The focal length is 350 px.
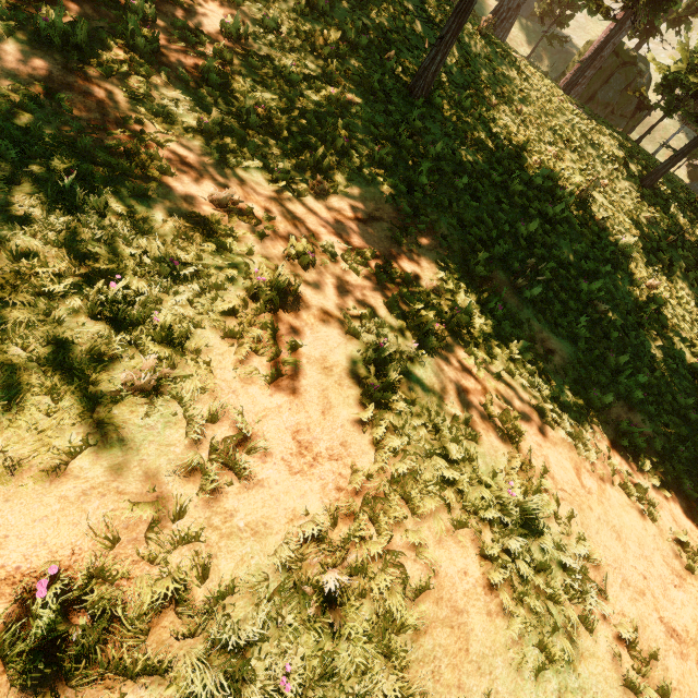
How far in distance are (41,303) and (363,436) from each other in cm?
355

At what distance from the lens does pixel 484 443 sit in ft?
16.0

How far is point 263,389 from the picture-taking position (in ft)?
12.8

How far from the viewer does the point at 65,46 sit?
5836 mm

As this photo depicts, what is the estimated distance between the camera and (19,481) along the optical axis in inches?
103

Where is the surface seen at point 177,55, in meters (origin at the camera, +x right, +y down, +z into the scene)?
(-3.52, -6.03, 7.16)

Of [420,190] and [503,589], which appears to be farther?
[420,190]

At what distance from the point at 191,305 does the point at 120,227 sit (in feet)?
4.48

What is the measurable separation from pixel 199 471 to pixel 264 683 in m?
1.63

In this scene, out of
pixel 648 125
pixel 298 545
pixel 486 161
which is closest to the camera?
pixel 298 545

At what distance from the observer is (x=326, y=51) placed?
928cm

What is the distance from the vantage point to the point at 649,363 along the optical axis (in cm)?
948

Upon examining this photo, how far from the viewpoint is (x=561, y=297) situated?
9055 mm

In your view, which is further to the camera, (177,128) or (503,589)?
(177,128)

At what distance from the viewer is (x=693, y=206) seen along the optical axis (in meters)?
15.7

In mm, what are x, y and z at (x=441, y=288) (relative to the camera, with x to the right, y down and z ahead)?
(1812, -1190, 6863)

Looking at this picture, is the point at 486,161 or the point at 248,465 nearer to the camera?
the point at 248,465

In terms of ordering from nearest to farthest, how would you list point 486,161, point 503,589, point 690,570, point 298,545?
point 298,545 < point 503,589 < point 690,570 < point 486,161

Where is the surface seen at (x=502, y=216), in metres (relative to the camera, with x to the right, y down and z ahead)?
(4.09, -3.54, 9.31)

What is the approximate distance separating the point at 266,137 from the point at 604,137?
601 inches

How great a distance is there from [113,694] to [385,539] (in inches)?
89.0

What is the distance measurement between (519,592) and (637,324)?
9.85 meters

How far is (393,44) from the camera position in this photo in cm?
1136
